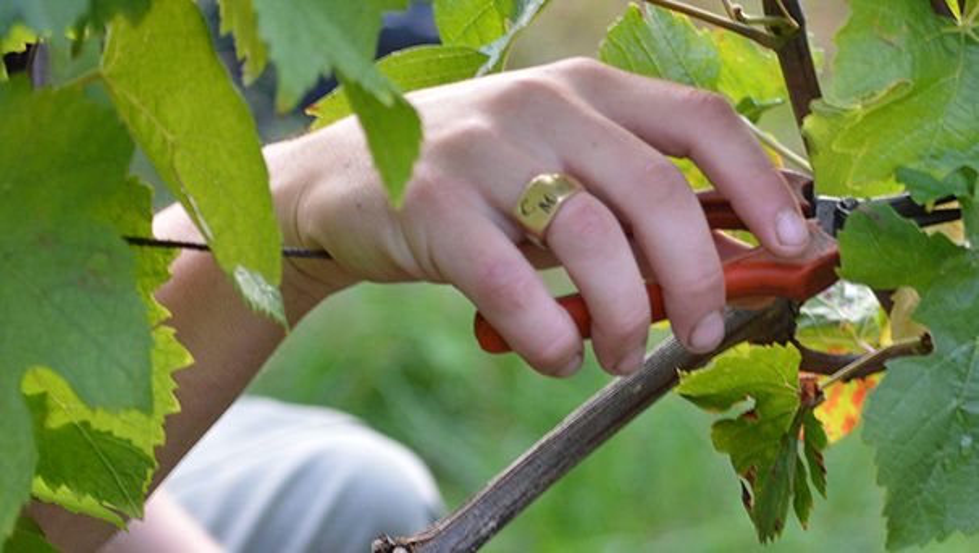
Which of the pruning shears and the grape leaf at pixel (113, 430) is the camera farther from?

The pruning shears is the farther one.

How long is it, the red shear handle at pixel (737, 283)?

I'd guess 121 millimeters.

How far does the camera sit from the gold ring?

Looks like 443 millimeters.

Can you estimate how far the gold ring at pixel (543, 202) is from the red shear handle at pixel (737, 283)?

~75 millimeters

